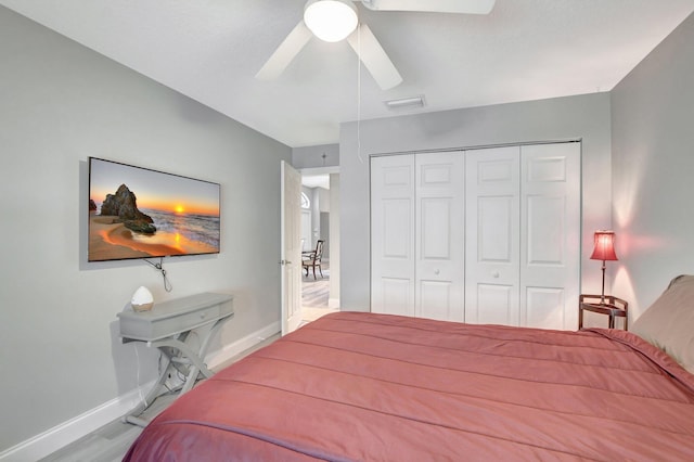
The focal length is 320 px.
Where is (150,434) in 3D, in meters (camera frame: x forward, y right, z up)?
(1.02, -0.64, -0.66)

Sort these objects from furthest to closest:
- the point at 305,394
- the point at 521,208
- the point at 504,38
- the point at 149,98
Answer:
1. the point at 521,208
2. the point at 149,98
3. the point at 504,38
4. the point at 305,394

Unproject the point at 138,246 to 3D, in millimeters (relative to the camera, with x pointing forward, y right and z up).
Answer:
(2357, -1557, -117)

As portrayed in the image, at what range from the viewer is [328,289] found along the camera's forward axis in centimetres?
703

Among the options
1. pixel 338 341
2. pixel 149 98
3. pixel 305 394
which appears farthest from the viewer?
pixel 149 98

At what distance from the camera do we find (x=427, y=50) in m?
2.09

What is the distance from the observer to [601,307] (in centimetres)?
239

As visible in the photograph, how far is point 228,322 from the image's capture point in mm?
3330

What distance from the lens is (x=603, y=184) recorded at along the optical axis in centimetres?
272

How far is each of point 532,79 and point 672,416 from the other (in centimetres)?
239

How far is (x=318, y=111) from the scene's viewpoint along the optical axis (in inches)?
123

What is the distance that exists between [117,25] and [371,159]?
7.50ft

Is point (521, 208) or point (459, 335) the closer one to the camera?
point (459, 335)

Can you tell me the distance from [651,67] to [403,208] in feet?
6.73

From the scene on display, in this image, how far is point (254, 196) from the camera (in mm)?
3711

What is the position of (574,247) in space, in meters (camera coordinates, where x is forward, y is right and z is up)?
(2.79, 2.01, -0.15)

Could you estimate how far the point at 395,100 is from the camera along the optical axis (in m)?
2.88

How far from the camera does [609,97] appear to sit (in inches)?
106

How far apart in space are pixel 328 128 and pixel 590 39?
2.42 metres

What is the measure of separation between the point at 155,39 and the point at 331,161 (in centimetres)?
251

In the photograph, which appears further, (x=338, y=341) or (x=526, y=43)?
(x=526, y=43)

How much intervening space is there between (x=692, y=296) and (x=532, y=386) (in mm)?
896

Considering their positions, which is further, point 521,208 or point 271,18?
point 521,208
